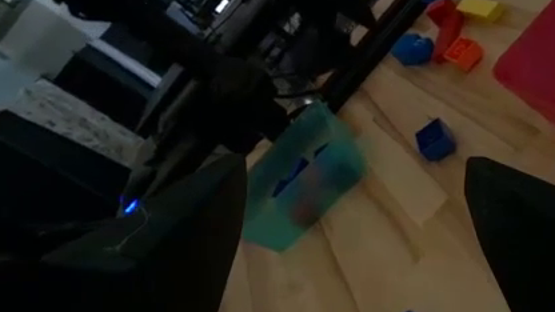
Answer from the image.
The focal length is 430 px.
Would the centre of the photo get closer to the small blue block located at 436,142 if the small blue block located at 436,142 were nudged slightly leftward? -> Yes.
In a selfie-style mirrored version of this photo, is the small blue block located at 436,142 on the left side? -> Yes.
